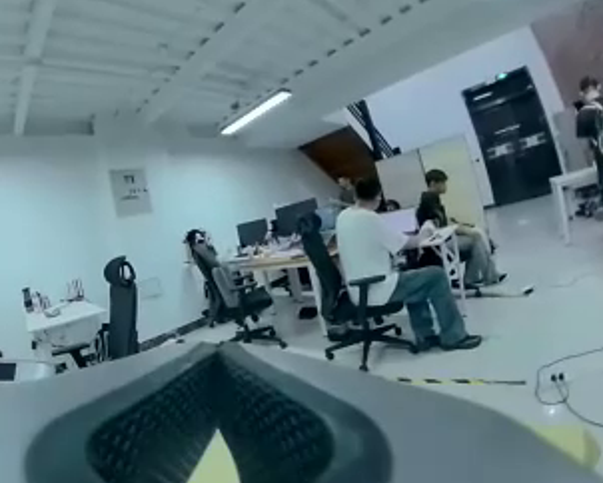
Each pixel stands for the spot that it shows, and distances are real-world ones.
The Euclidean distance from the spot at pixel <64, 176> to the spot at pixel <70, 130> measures 0.64 meters.
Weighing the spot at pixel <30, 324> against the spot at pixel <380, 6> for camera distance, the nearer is the spot at pixel <30, 324>.
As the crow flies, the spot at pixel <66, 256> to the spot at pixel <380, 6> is 4.26 meters.
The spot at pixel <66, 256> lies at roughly 2.61 meters from the camera.
